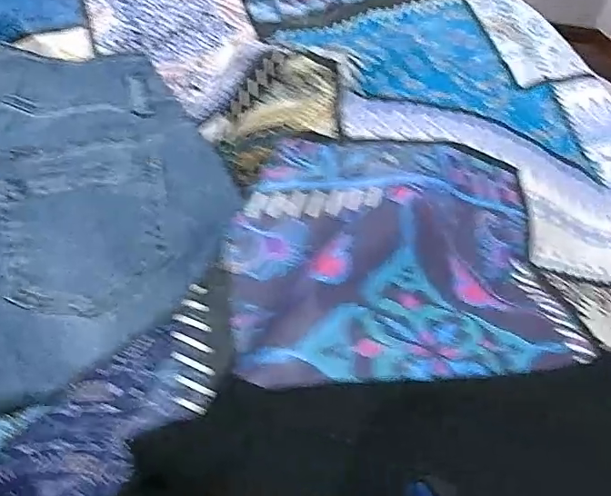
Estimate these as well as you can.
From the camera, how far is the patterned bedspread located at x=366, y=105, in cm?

33.9 centimetres

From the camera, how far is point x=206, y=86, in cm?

45.9 centimetres

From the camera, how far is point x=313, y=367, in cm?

21.9 centimetres

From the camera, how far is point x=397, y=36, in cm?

54.3 centimetres

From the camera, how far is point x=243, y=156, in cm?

37.0 centimetres

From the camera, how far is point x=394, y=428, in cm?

16.5 centimetres

